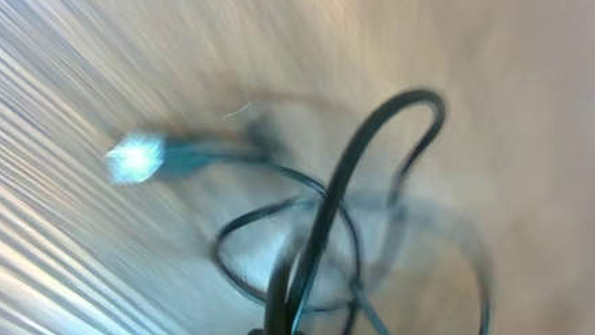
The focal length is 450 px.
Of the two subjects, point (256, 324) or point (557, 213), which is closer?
point (256, 324)

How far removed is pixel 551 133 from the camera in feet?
0.869

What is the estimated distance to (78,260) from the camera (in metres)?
0.162

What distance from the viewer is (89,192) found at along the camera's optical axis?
156 millimetres

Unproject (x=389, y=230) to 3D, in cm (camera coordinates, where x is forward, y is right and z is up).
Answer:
(23.1, 4.7, -3.3)

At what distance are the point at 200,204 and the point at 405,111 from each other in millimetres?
103

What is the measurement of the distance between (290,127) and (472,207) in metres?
0.131

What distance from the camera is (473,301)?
11.47 inches

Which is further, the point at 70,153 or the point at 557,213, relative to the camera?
the point at 557,213

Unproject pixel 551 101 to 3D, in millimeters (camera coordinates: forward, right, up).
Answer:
(255, 142, 36)

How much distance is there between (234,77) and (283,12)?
0.097 feet

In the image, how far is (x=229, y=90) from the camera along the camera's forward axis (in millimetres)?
167

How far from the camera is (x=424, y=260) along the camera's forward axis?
0.253m

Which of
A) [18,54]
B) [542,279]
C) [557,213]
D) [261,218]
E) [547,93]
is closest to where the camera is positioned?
[18,54]

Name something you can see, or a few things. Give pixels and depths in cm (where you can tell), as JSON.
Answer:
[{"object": "black cord", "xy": [371, 126]}, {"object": "pale plug", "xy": [138, 157], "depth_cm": 16.0}]

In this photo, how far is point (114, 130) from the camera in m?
0.153

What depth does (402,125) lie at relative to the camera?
0.691ft

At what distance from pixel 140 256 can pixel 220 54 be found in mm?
85
